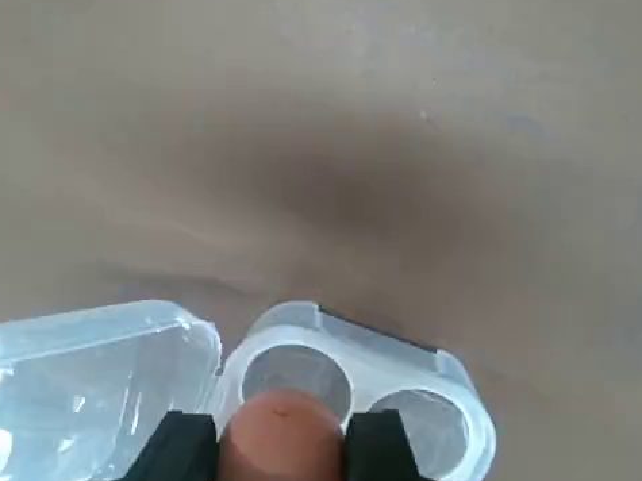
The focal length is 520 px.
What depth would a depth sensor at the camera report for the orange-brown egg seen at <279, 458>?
12.4 cm
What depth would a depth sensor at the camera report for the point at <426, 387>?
18.4 cm
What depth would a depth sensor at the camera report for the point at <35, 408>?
16.1 cm
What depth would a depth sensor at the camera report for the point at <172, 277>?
21.4 cm
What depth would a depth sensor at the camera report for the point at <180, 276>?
21.4 cm
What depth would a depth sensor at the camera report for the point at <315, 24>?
18.6 cm
